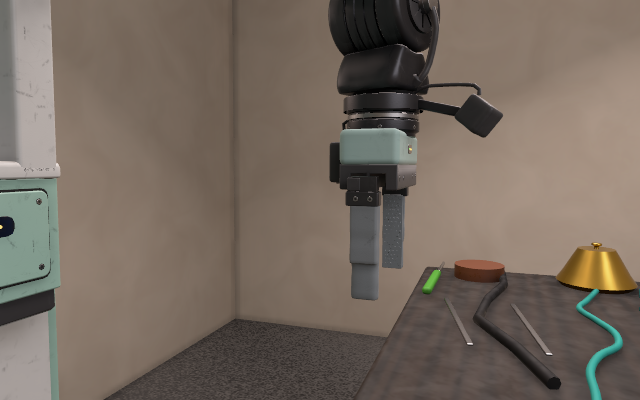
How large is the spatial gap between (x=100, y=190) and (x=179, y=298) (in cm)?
83.7

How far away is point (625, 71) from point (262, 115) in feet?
6.717

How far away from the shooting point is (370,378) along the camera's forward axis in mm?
664

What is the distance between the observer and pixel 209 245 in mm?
2882

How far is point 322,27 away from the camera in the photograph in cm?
287.1

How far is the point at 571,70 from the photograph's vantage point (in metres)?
2.445

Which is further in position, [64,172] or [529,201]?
[529,201]

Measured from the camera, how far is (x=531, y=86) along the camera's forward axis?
2512 millimetres

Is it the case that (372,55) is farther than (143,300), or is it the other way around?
(143,300)

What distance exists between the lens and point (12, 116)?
0.366 meters

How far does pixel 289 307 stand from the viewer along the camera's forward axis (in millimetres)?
3073

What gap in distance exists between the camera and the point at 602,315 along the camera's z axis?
949mm

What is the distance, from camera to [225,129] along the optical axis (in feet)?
9.921

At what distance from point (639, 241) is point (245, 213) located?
2273 millimetres

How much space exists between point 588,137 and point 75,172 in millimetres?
2480

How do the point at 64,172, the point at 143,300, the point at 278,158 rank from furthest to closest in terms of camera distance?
the point at 278,158 > the point at 143,300 > the point at 64,172

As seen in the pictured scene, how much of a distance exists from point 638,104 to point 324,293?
6.627 feet

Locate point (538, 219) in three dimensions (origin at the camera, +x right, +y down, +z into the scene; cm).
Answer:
(119.5, 10.7, 254.5)

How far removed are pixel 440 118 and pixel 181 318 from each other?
1.865 meters

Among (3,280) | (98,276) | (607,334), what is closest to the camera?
(3,280)

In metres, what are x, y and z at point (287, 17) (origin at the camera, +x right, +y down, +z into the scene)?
(-0.205, -1.153, 2.941)

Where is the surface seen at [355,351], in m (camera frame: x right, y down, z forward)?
(0.202, 0.862, 2.649)

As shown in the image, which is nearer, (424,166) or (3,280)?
(3,280)
